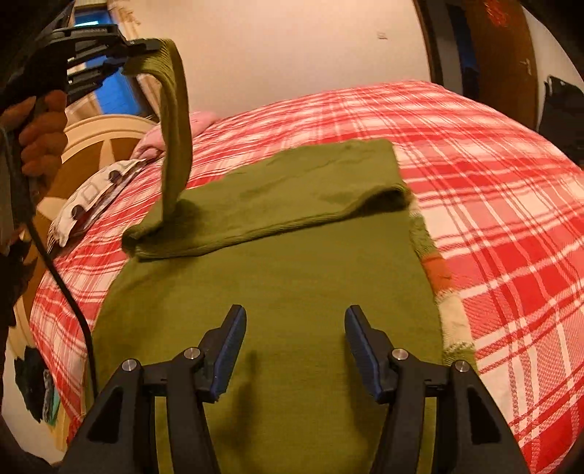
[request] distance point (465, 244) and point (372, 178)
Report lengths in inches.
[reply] In the real scene, point (465, 244) and point (372, 178) are separated by 5.0 inches, point to point.
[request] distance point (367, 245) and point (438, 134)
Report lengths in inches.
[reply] In the real scene, point (367, 245) and point (438, 134) are separated by 13.3 inches, point to point.
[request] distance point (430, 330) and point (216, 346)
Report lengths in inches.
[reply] In the real scene, point (430, 330) and point (216, 346) are separated by 4.8 inches, point to point.
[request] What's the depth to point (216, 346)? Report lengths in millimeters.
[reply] From the lens, point (216, 346) is about 80 millimeters away.
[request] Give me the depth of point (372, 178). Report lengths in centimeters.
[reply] In camera coordinates, point (372, 178) has a depth of 23.6 centimeters.
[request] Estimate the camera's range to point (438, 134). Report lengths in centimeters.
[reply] The estimated depth of point (438, 134) from the camera is 32.1 centimeters.
